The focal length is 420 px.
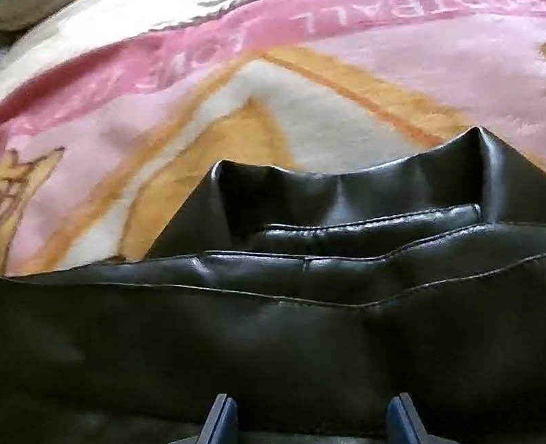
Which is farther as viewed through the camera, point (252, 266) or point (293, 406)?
point (252, 266)

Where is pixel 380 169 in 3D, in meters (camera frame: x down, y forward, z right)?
(-0.024, 0.180, 0.046)

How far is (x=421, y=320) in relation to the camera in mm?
106

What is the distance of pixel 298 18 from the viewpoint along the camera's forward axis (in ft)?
1.20

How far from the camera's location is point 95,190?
0.913ft

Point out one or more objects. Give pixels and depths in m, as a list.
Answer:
- leather garment (316, 320): 0.118 m
- blanket (381, 80): 0.252 m

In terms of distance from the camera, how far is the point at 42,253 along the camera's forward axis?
0.25 m

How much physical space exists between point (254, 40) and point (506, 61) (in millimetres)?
216

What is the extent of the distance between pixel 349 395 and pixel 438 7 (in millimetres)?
334

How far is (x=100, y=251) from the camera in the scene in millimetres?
228

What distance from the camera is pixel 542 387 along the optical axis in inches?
3.39

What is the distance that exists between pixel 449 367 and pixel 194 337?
7.8cm

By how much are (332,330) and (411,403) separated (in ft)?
0.10

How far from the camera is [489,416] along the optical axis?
0.09 meters

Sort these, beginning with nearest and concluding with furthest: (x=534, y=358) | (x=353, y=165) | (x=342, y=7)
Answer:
(x=534, y=358), (x=353, y=165), (x=342, y=7)

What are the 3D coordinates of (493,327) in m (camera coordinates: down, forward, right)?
(0.026, 0.096, 0.057)

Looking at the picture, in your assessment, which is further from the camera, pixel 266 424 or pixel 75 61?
pixel 75 61

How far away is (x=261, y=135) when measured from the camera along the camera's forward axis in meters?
0.25
